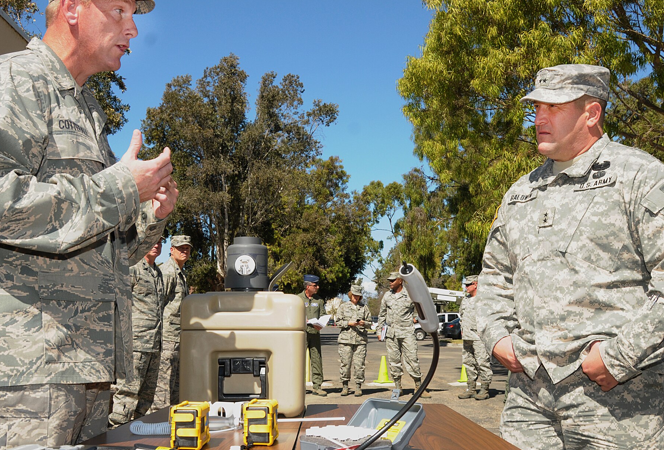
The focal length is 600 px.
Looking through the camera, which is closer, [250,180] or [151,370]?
[151,370]

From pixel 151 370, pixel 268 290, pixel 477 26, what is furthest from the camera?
pixel 477 26

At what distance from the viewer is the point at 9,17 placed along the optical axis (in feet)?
16.7

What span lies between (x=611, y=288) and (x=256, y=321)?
4.34ft

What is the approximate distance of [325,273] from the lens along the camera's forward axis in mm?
32354

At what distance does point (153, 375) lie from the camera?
6.89 m

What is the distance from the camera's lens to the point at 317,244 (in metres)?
29.3

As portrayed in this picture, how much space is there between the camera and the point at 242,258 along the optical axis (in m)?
2.59

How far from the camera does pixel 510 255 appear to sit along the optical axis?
263 cm

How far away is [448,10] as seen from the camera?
463 inches

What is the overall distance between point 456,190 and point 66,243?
17.0 meters

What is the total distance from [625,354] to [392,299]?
9647 millimetres

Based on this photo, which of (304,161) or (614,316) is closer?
(614,316)

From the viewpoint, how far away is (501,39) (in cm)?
1121

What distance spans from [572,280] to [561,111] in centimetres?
70

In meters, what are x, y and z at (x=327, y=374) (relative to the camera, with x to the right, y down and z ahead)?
(-0.11, 3.64, 14.68)

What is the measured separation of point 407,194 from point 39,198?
38.4 metres

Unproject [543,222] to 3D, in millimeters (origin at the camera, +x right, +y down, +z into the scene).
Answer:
(857, -10, 2444)

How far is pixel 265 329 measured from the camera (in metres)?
2.33

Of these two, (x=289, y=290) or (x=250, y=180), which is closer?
(x=250, y=180)

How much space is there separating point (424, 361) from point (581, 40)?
375 inches

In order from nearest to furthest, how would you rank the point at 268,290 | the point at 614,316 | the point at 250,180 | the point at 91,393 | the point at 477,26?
1. the point at 91,393
2. the point at 614,316
3. the point at 268,290
4. the point at 477,26
5. the point at 250,180

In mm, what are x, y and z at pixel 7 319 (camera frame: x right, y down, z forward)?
(-841, 244, 1565)
